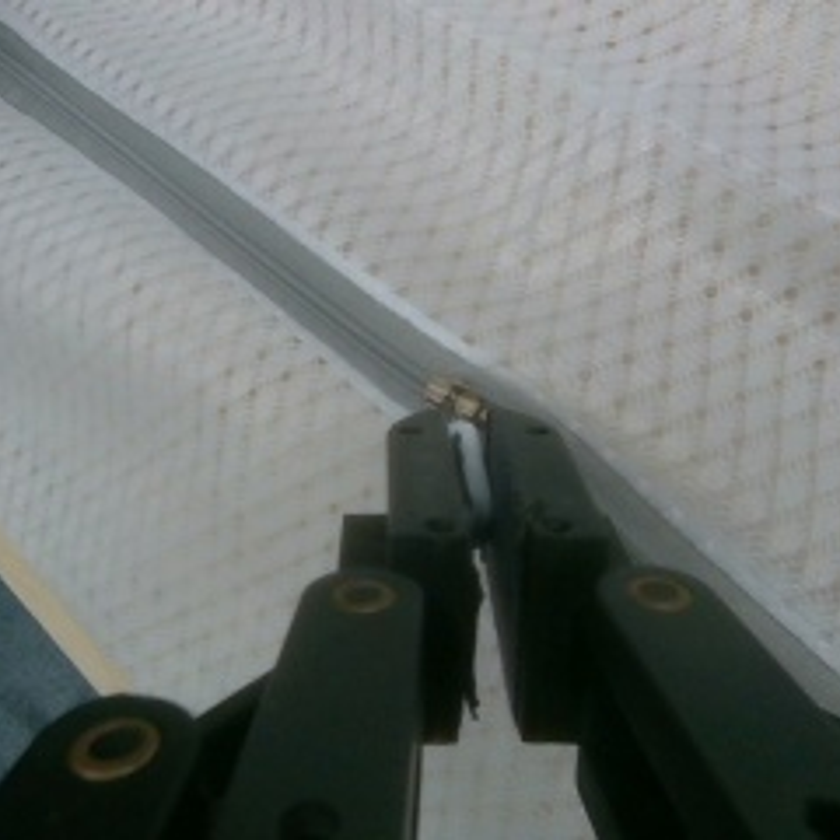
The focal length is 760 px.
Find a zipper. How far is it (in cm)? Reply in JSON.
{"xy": [379, 337], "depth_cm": 16.0}
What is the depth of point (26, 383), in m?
0.18
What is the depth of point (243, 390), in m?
0.17
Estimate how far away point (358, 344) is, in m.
0.16
